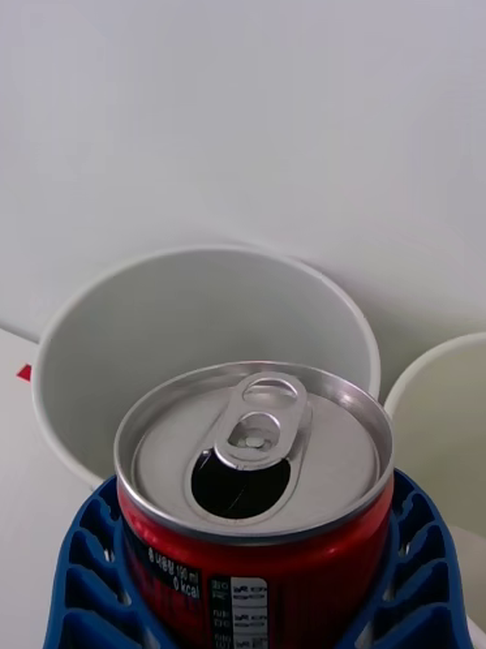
[request] What's the distance from my viewpoint to the gray bin at column 168, row 336?
Options: 22.2 cm | 6.5 cm | 41.0 cm | 12.0 cm
[reply] 41.0 cm
[request] I'm trying to figure out if the surface at column 292, row 123 or the surface at column 236, row 327 is closer to the camera. Which?
Options: the surface at column 292, row 123 | the surface at column 236, row 327
[reply] the surface at column 292, row 123
[request] Tell me the distance from the viewpoint to the surface at column 63, row 123.
Options: 38.6 cm | 59.5 cm | 141.4 cm | 91.7 cm
[reply] 38.6 cm
[request] Can you estimate how far the gray bin at column 168, row 336 is from the surface at column 124, row 119?
Options: 11.3 cm | 7.6 cm | 16.6 cm | 24.5 cm
[reply] 16.6 cm
[request] Where along the depth axis is the surface at column 4, row 356, counting from the camera?
Options: 60.3 cm | 33.4 cm | 109.0 cm
[reply] 60.3 cm
[request] What distance is the surface at column 322, row 116 from the camera at?
Options: 80.3 cm | 30.6 cm | 49.5 cm | 18.9 cm
[reply] 30.6 cm
